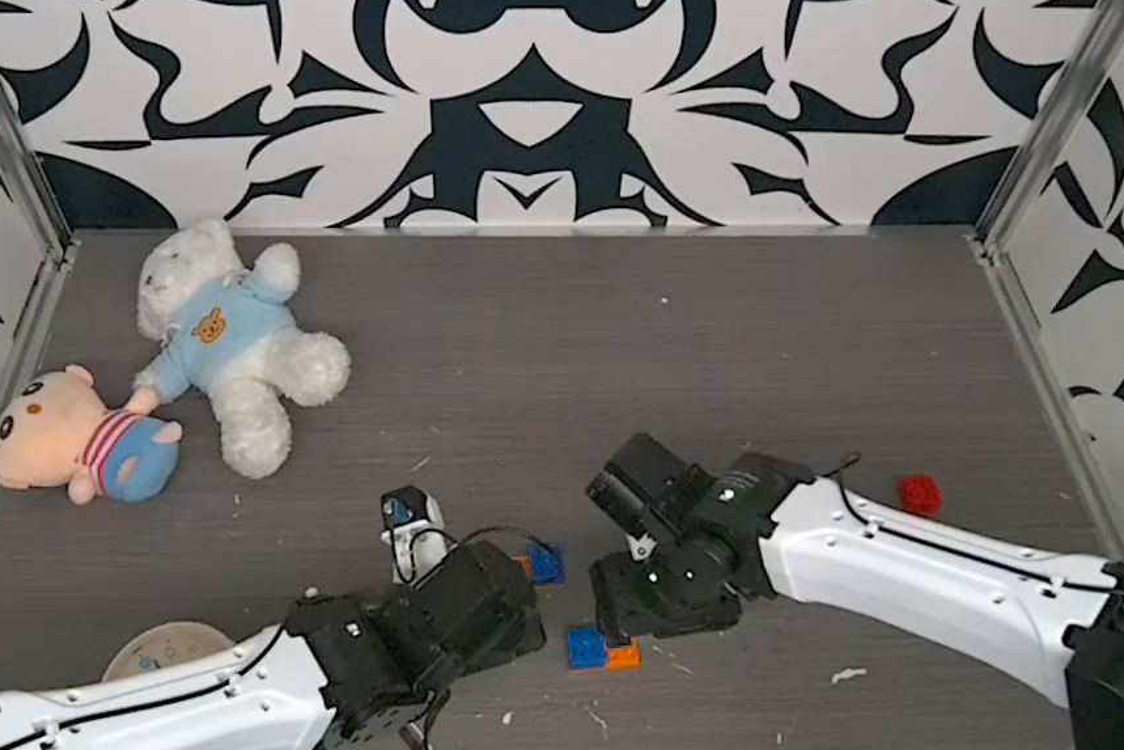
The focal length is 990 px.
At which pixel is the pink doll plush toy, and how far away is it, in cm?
(130, 454), 93.8 cm
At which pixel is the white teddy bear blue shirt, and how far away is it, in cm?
(249, 357), 101.6 cm
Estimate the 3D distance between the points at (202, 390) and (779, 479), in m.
0.634
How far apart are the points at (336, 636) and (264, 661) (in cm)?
6.1
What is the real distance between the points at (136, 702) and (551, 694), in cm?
46.9
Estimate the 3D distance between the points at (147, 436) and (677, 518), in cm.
54.4
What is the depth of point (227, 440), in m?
0.959
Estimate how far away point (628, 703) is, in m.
0.873
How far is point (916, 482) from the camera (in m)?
0.987
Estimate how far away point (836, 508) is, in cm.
58.5
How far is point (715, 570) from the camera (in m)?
0.617
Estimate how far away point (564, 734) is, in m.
0.856
